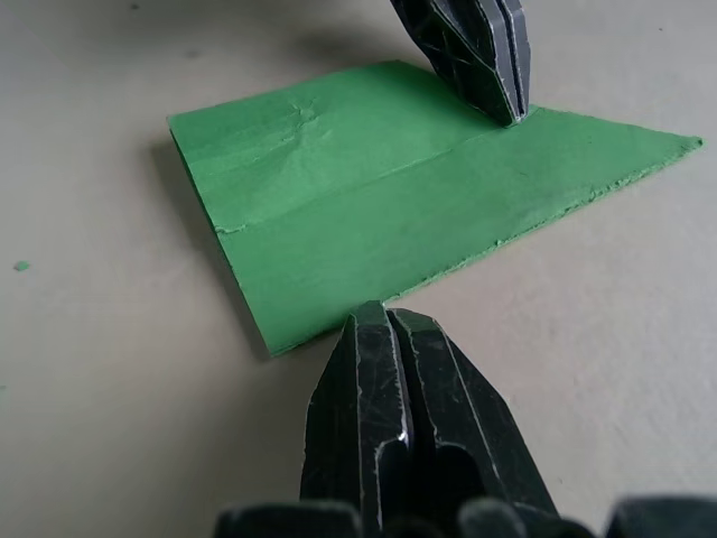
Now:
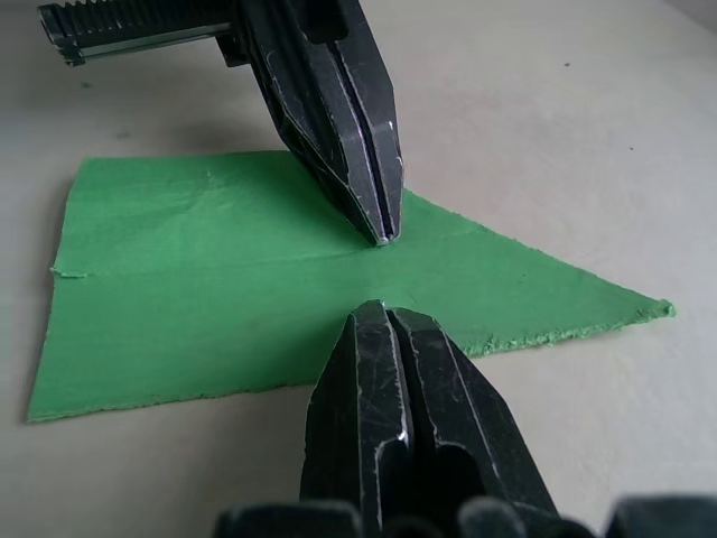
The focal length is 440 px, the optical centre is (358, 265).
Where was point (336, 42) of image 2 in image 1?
out of view
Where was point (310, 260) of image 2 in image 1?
[418, 168]
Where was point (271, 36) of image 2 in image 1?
out of view
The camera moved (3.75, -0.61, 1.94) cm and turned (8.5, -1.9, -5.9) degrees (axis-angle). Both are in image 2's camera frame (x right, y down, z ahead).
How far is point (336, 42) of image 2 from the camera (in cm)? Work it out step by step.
Same point in image 1: out of view, so can't triangulate
Estimated depth: about 10.7 cm
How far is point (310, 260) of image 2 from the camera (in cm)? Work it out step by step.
Same point in image 1: (418, 168)
Lens distortion: small
Corrected for the turn = (418, 168) rotated by (-8.5, 1.9, 5.9) degrees = (438, 242)
Shift in x = 438 - 310 = 128 px
Pixels from centre = 438 - 358 = 80 px
Depth = (focal length * move right - pixels from centre * move ahead) / shift = (440 * 3.75 - 80 * 1.94) / 128 = (1650 - 155.2) / 128 = 1494.8 / 128 = 11.7 cm
